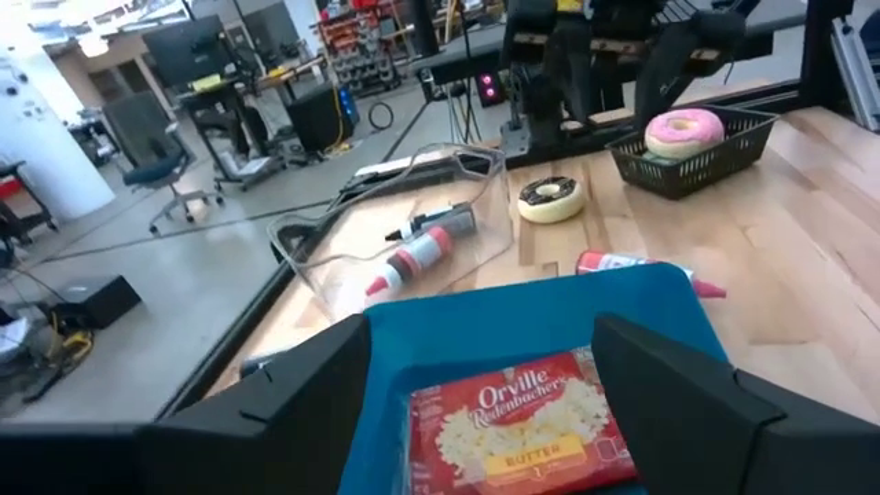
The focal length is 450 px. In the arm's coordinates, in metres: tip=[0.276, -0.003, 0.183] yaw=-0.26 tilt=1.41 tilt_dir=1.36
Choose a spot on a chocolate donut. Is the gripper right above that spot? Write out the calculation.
Chocolate donut: at (552, 200)
Going straight down, the gripper lands: below the image
Gap right in the image ≈ 0.073 m
Gap up in the image ≈ 0.411 m
Image right, in the arm's axes = (cos(yaw), sin(yaw)) = (cos(-0.26), sin(-0.26)) = (0.966, -0.257)
Image up, in the arm's axes = (-sin(yaw), cos(yaw)) = (0.257, 0.966)
Move = gap right × image right + gap up × image up = 0.073 × (0.966, -0.257) + 0.411 × (0.257, 0.966) = (0.176, 0.378) m
Goal = tip + move = (0.276, -0.003) + (0.176, 0.378) = (0.452, 0.375) m
Distance to move = √(0.176² + 0.378²) = 0.417 m
Lined up (within 0.02 m)? 0.417 ≥ 0.02, so no
